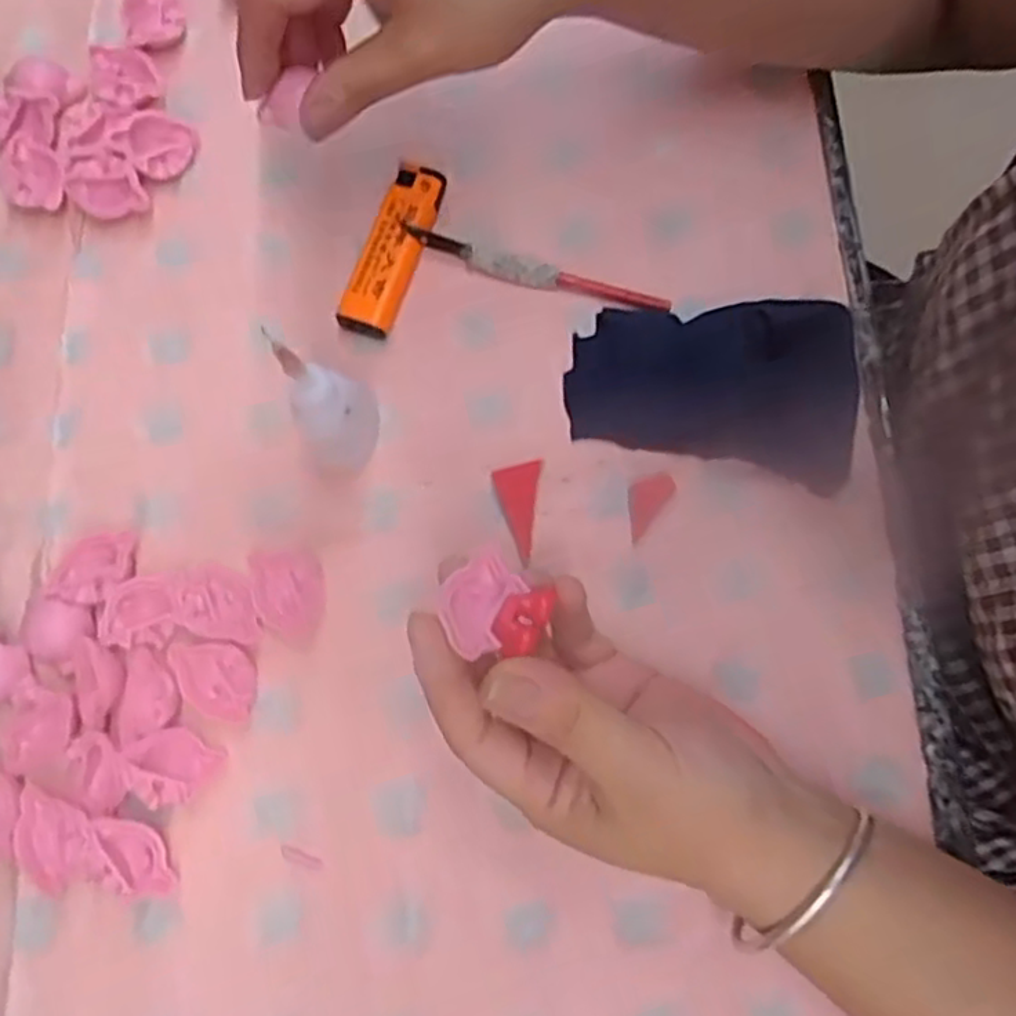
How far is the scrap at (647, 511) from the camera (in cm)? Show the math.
Edge pixels: (673, 479), (631, 536)
True span ≈ 2.9 cm
Span in pixels = √((673 − 631)² + (536 − 479)²) = 71 px
Focal length ≈ 860 px
Depth = focal length × true span ÷ span in pixels = 860 × 2.9 ÷ 71 = 35.1 cm
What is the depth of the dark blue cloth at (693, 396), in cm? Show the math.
Edge pixels: (565, 373), (858, 413)
True span ≈ 12.5 cm
Span in pixels = √((858 − 565)² + (413 − 373)²) = 296 px
Depth = focal length × true span ÷ span in pixels = 860 × 12.5 ÷ 296 = 36.3 cm
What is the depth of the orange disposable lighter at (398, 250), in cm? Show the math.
Edge pixels: (425, 167), (358, 333)
True span ≈ 7.9 cm
Span in pixels = √((425 − 358)² + (333 − 167)²) = 179 px
Depth = focal length × true span ÷ span in pixels = 860 × 7.9 ÷ 179 = 38.0 cm
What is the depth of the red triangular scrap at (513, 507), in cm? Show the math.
Edge pixels: (538, 459), (524, 567)
True span ≈ 4.5 cm
Span in pixels = √((538 − 524)² + (567 − 459)²) = 109 px
Depth = focal length × true span ÷ span in pixels = 860 × 4.5 ÷ 109 = 35.5 cm
